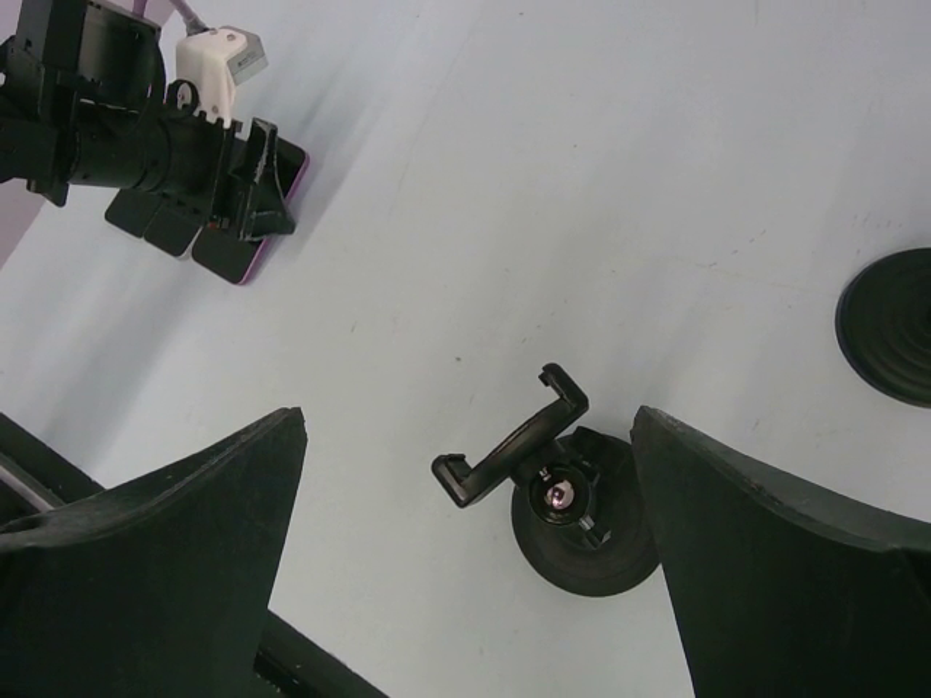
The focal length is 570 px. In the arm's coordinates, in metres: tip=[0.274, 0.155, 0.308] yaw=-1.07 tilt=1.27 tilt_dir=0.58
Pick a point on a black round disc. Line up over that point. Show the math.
Black round disc: pixel (890, 327)
Spot straight below the gripper: (540, 480)
Offset right in the picture ≈ 0.216 m
Offset up in the picture ≈ 0.111 m
Picture right, in the arm's axes = (cos(yaw), sin(yaw)) = (cos(-1.07), sin(-1.07)) = (0.480, -0.877)
Picture up, in the arm's axes = (-sin(yaw), cos(yaw)) = (0.877, 0.480)
Move = offset right · picture right + offset up · picture up = 0.216 · (0.480, -0.877) + 0.111 · (0.877, 0.480) = (0.201, -0.136) m
Target = tip + move = (0.274, 0.155) + (0.201, -0.136) = (0.475, 0.019) m
Length of the move = √(0.201² + (-0.136)²) = 0.243 m
Lined up to begin with (within 0.02 m)? 0.243 ≥ 0.02, so no
